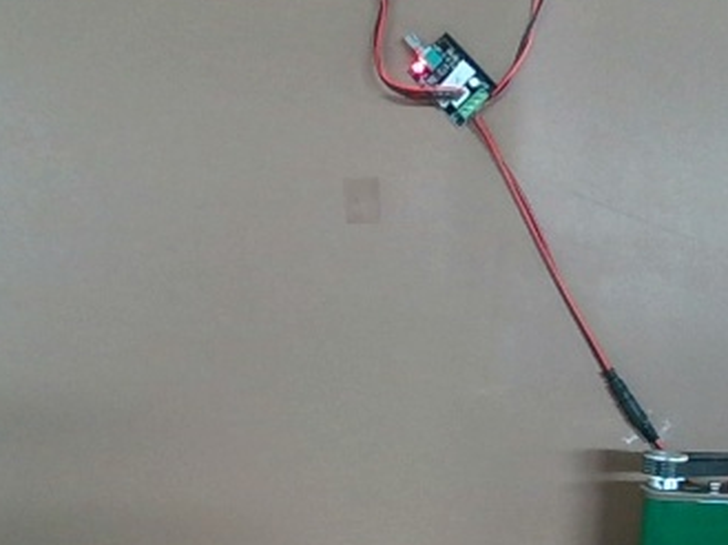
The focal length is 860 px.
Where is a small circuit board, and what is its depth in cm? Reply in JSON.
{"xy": [445, 65], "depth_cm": 54.7}
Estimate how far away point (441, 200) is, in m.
0.567
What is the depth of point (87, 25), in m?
0.539
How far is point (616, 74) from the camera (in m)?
0.562
